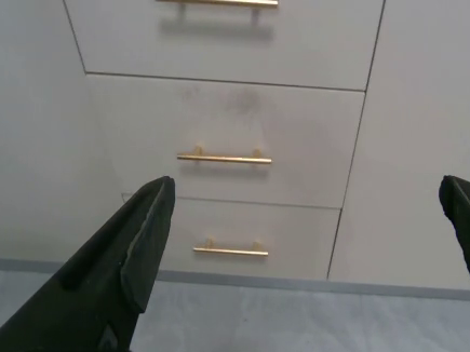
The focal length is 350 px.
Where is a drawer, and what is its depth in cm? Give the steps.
Pixel: (300, 44)
Endpoints: (79, 44), (374, 44)
Apparent size = 374 - 79 = 295 px
True size: about 39.4 cm
Distance = focal length * true size / apparent size = 350 * 39.4 / 295 = 46.7 cm
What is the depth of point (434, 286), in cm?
82.1
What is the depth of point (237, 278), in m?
0.817
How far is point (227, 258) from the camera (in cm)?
78.3
